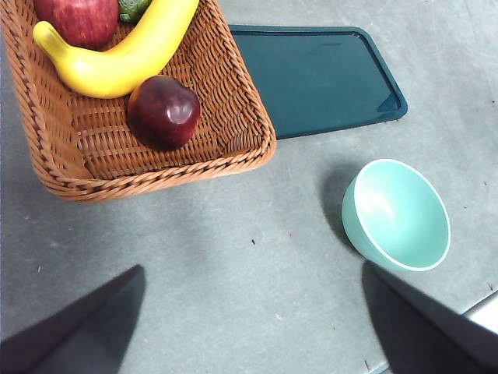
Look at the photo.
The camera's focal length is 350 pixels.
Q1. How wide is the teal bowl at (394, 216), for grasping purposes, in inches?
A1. 4.7

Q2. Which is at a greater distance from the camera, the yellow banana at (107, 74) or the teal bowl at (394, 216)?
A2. teal bowl

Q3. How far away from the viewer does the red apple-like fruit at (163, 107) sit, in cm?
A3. 29.1

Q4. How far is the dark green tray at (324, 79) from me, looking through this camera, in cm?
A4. 48.0

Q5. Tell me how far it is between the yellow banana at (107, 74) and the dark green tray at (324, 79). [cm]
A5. 28.8

